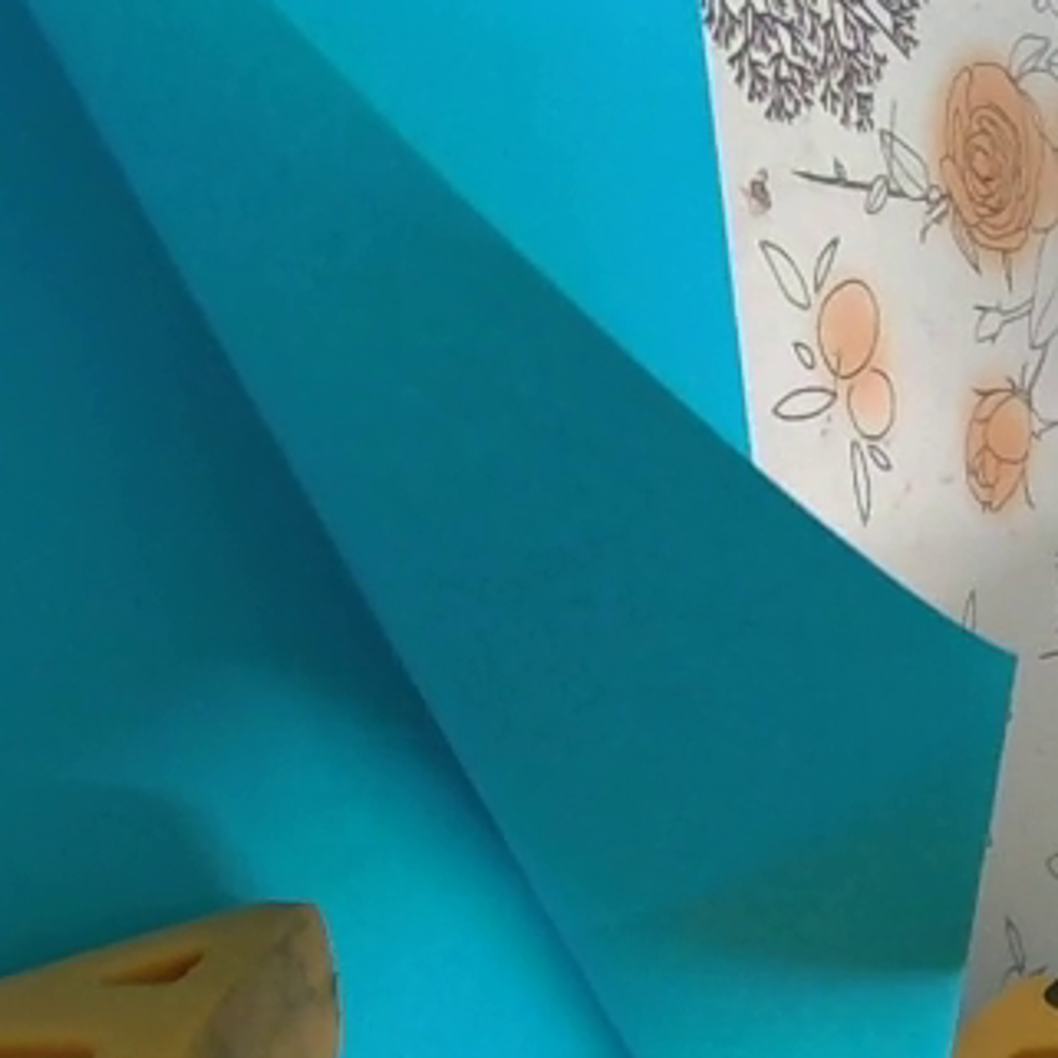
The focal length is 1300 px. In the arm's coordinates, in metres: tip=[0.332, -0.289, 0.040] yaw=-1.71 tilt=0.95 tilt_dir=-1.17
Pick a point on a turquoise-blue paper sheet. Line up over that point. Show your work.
Turquoise-blue paper sheet: at (212, 492)
Where the gripper would land: (482, 881)
Error right in the picture ≈ -0.024 m
Error up in the picture ≈ 0.034 m
Picture right, in the arm's axes = (cos(yaw), sin(yaw)) = (cos(-1.71), sin(-1.71)) = (-0.139, -0.990)
Picture up, in the arm's axes = (-sin(yaw), cos(yaw)) = (0.990, -0.139)
Move = error right × picture right + error up × picture up = -0.024 × (-0.139, -0.990) + 0.034 × (0.990, -0.139) = (0.037, 0.019) m
Goal = tip + move = (0.332, -0.289) + (0.037, 0.019) = (0.369, -0.270) m
Length of the move = √(0.037² + 0.019²) = 0.042 m
Lined up to begin with (within 0.02 m)? 0.042 ≥ 0.02, so no
